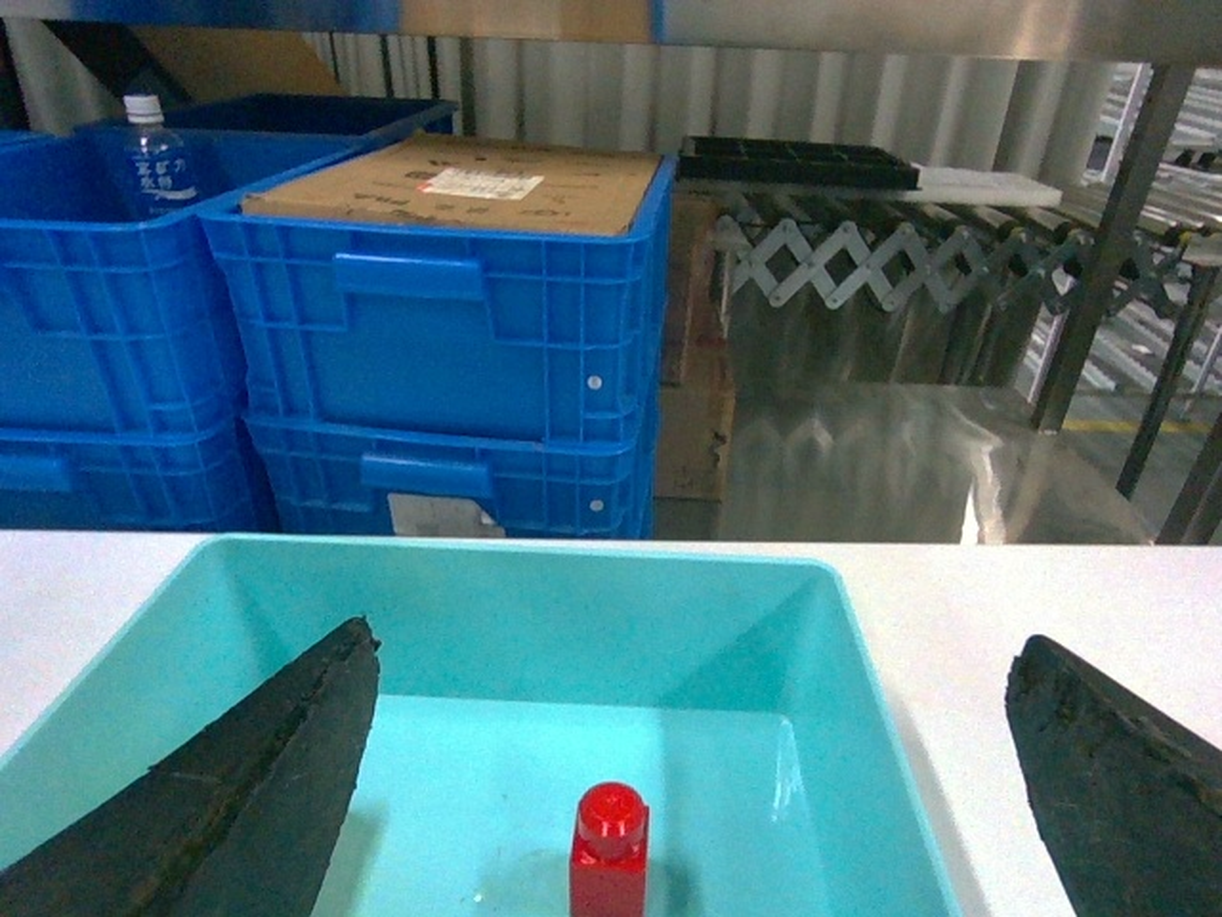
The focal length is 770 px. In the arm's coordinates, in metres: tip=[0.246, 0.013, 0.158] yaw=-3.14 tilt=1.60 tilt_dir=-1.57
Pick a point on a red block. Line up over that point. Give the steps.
Red block: pixel (608, 853)
Where the gripper would land: below the picture
Offset right in the picture ≈ -0.012 m
Offset up in the picture ≈ 0.108 m
Picture right, in the arm's axes = (cos(yaw), sin(yaw)) = (cos(-3.14), sin(-3.14)) = (-1.000, -0.002)
Picture up, in the arm's axes = (-sin(yaw), cos(yaw)) = (0.002, -1.000)
Move = offset right * picture right + offset up * picture up = -0.012 * (-1.000, -0.002) + 0.108 * (0.002, -1.000) = (0.012, -0.108) m
Goal = tip + move = (0.246, 0.013) + (0.012, -0.108) = (0.258, -0.095) m
Distance to move = sqrt(0.012^2 + (-0.108)^2) = 0.109 m
Lined up before the move (within 0.02 m)? 0.109 >= 0.02, so no
